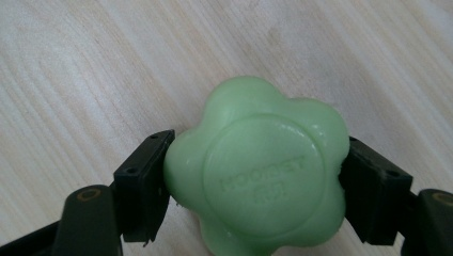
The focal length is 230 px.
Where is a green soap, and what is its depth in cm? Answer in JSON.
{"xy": [252, 164], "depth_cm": 6.8}
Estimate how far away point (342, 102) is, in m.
0.11
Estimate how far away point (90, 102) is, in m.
0.10
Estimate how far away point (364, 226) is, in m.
0.07
